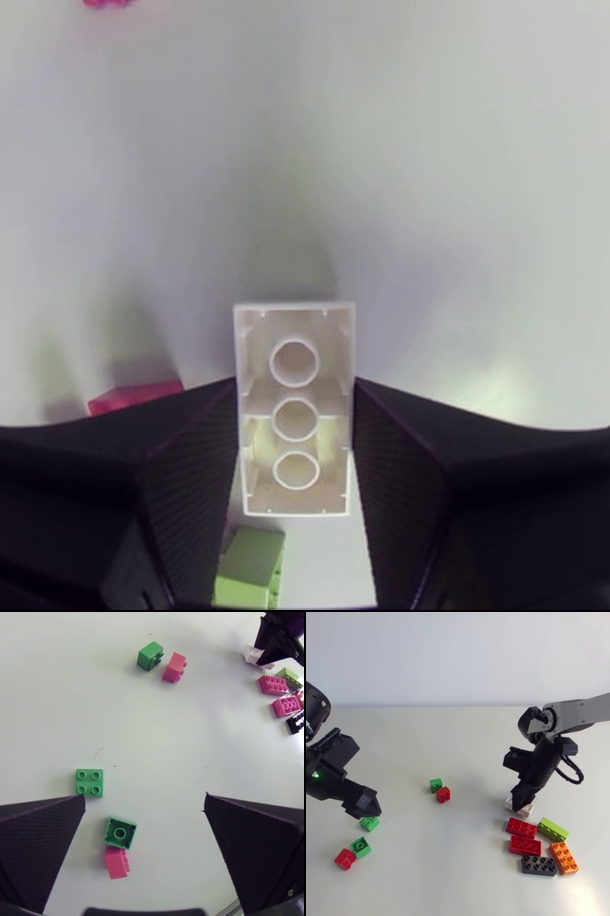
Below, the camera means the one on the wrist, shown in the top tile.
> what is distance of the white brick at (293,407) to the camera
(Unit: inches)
Approximately 4.1 in.
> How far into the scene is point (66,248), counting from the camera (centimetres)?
Approximately 13.2 cm.
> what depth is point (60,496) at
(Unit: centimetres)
Approximately 3.8 cm.
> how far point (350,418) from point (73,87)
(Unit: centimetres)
Approximately 16.8 cm.
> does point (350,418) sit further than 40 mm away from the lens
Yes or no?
Yes.
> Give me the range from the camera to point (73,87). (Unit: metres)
Approximately 0.125 m.
